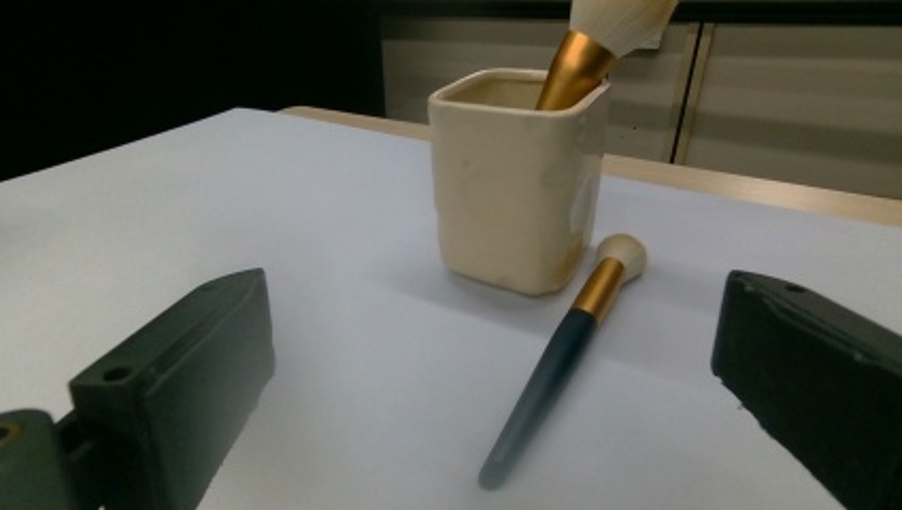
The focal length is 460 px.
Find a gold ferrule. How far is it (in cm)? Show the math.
Position in the image: (583, 60)
Edge pixels: (551, 67), (593, 88)
Size in the image = sqrt((593 - 551)**2 + (88 - 67)**2) = 47 px
True size ~ 2.5 cm
Depth = focal length * true size / size in the image = 460 * 2.5 / 47 = 24.5 cm
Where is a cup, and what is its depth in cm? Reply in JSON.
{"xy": [515, 154], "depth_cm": 21.8}
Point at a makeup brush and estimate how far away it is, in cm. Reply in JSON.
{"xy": [622, 249], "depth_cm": 26.4}
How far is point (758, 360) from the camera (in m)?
0.07
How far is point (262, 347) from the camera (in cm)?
8.4
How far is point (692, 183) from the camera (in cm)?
42.7
